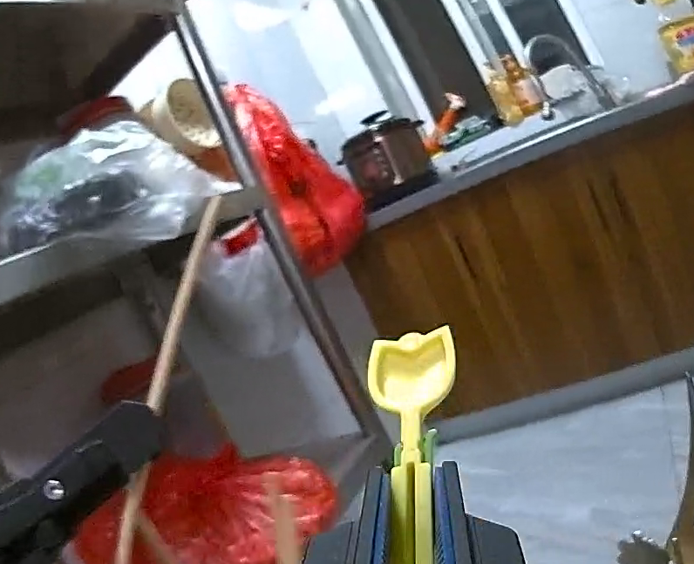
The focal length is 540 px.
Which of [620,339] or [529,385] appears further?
[529,385]

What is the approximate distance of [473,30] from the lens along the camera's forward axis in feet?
6.407

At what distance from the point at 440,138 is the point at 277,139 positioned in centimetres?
88.9

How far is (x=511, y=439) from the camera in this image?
153.7 centimetres

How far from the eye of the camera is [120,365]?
90.2 cm

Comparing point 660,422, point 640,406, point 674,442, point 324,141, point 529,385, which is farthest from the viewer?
point 324,141

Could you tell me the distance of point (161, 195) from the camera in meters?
0.605

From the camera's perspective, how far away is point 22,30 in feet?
1.922

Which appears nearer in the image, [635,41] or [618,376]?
[618,376]

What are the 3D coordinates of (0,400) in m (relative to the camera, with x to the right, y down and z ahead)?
(-0.543, 0.159, 0.691)

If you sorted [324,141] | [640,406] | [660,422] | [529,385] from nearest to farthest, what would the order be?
[660,422], [640,406], [529,385], [324,141]

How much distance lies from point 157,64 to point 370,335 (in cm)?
102.1

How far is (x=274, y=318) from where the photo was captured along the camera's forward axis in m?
1.092

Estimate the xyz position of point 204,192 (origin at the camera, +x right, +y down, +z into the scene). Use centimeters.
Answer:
(-17.9, -11.4, 65.2)

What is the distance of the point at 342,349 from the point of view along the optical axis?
2.773 ft

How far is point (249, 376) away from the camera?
116.2cm

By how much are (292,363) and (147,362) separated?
506 mm

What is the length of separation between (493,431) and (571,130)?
96.1 centimetres

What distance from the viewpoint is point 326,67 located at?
197.0cm

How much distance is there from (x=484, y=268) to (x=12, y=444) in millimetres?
1252

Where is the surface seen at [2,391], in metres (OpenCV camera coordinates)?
(-0.543, 0.147, 0.699)

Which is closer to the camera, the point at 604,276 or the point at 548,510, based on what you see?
the point at 548,510

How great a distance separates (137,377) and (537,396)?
1.181 m
